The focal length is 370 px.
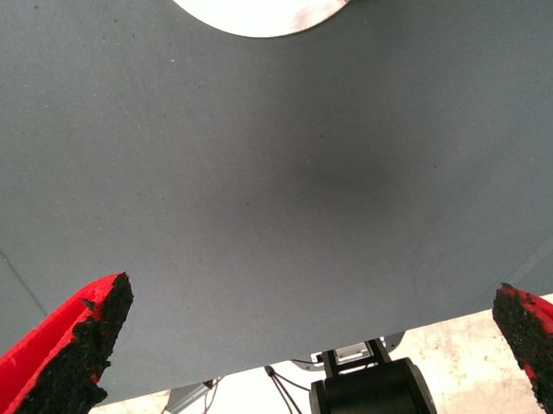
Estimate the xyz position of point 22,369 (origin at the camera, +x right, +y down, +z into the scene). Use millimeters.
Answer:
(-46, 29, 66)

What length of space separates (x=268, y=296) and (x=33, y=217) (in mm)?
176

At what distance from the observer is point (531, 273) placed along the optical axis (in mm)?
299

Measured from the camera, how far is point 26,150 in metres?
0.230

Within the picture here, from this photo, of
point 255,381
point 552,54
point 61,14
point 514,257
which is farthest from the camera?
point 255,381

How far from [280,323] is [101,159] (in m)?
0.184

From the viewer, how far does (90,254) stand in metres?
0.264

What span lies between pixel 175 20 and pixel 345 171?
138mm

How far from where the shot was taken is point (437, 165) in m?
0.253

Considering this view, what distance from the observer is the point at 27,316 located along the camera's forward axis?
28.3 centimetres

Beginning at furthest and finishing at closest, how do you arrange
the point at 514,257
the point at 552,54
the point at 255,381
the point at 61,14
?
the point at 255,381 > the point at 514,257 > the point at 552,54 > the point at 61,14

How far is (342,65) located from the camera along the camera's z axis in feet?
0.726

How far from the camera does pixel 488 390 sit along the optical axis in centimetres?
165.1

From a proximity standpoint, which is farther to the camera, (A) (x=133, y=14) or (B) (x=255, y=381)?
(B) (x=255, y=381)

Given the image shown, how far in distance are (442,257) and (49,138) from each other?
0.945 ft

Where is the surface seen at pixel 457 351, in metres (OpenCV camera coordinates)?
(0.767, 0.614, 1.548)

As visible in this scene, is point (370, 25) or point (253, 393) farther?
point (253, 393)

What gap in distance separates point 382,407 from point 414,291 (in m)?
0.355

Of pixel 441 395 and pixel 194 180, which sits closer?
pixel 194 180

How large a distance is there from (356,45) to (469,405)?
1.972 metres

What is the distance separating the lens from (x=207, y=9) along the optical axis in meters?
0.203

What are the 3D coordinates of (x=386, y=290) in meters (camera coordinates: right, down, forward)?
(0.089, 0.067, 0.298)

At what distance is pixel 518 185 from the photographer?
0.865 ft
